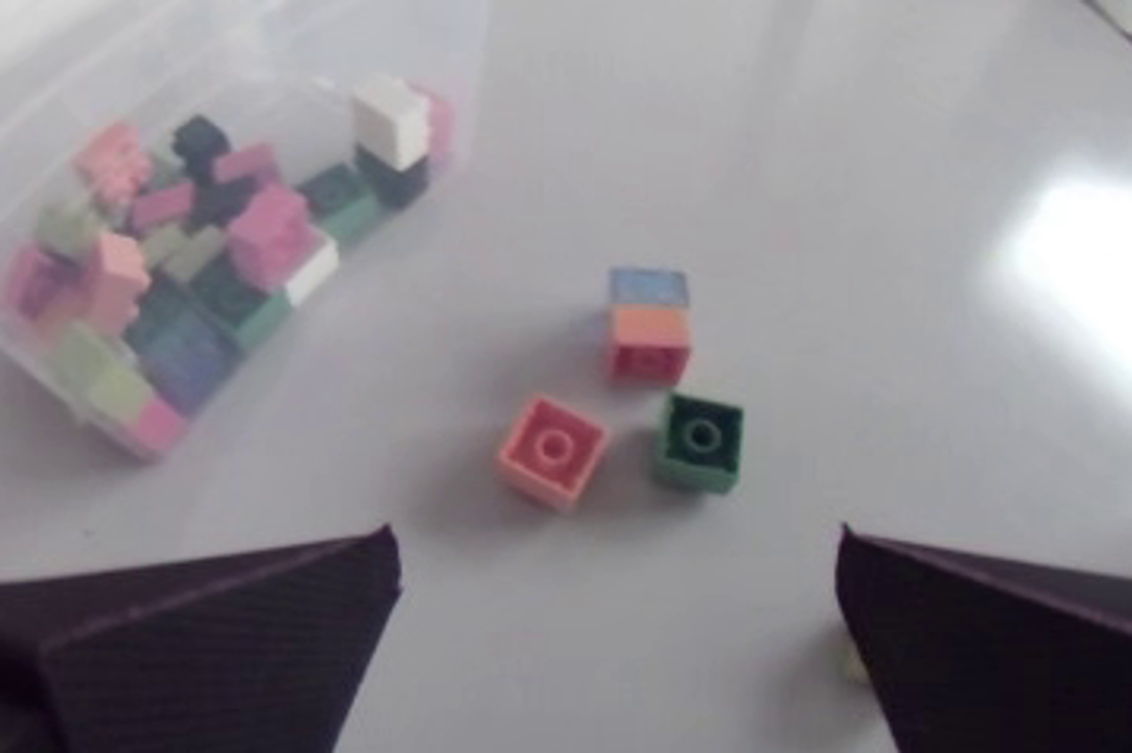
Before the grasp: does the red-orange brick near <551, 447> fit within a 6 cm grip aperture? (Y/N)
Y
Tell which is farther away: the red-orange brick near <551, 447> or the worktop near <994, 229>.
The worktop
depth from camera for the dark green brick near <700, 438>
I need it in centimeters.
28.1 cm
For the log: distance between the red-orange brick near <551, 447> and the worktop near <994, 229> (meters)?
0.312 m
